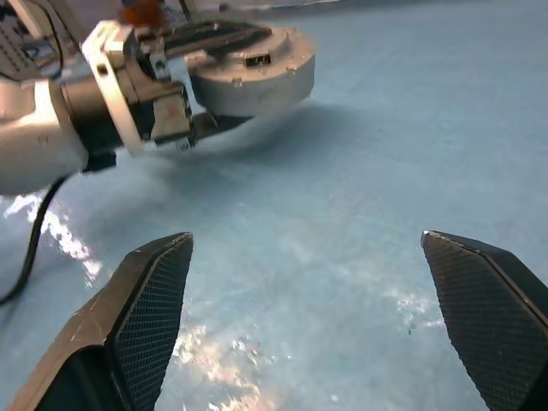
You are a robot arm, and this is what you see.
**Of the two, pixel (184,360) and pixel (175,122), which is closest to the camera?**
pixel (184,360)

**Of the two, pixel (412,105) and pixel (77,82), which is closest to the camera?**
pixel (77,82)

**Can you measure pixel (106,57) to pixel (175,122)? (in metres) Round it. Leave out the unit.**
0.05

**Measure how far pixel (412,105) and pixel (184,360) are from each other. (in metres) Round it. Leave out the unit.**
0.24

